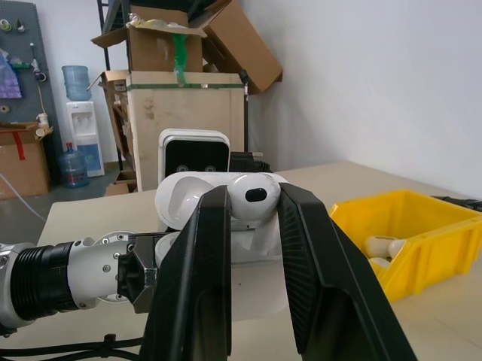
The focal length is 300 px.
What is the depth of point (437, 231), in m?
0.334
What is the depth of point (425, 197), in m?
0.458
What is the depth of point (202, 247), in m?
0.065
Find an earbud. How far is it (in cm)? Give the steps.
Position in the image: (253, 192)
Edge pixels: (253, 173), (253, 220)
Span in pixels = 220 - 173 = 47 px
Physical span: about 1.5 cm
Depth = focal length * physical span / span in pixels = 300 * 1.5 / 47 = 9.6 cm
